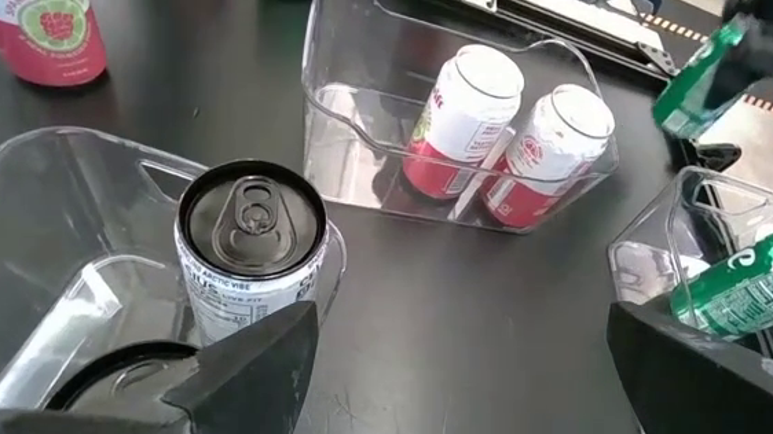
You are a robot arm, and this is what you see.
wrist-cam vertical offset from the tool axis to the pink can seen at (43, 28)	up: 9 centimetres
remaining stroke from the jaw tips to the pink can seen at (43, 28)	23 centimetres
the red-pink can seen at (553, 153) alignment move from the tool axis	right: 9 centimetres, then up: 0 centimetres
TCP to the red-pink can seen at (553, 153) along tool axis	25 centimetres
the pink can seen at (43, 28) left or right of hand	left
